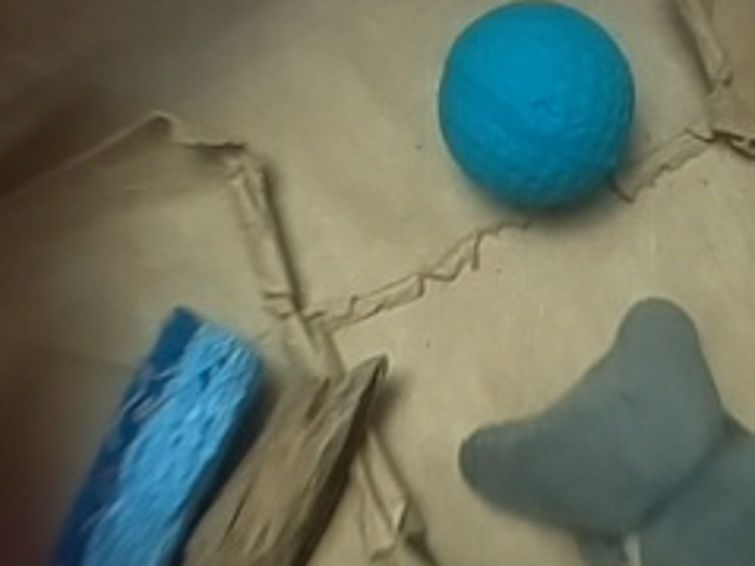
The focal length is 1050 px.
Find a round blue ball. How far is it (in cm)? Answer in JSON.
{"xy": [535, 86], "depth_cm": 20.3}
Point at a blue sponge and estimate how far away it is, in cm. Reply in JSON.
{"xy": [191, 403], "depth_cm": 20.4}
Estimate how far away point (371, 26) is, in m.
0.24
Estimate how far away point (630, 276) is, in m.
0.23
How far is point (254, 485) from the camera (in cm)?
21.0
